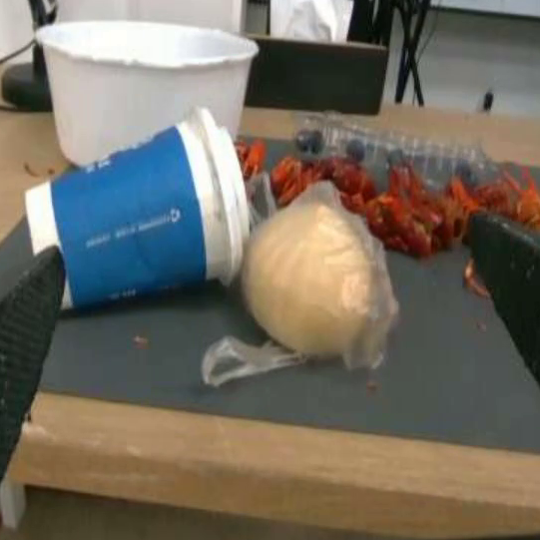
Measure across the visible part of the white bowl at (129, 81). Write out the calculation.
Actual span: about 19.1 cm
Edges: (52, 97), (252, 57)
Apparent span = sqrt((252 - 52)^2 + (97 - 57)^2) = 204 px
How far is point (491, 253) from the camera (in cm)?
11.1
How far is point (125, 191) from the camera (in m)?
0.283
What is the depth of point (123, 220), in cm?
28.0
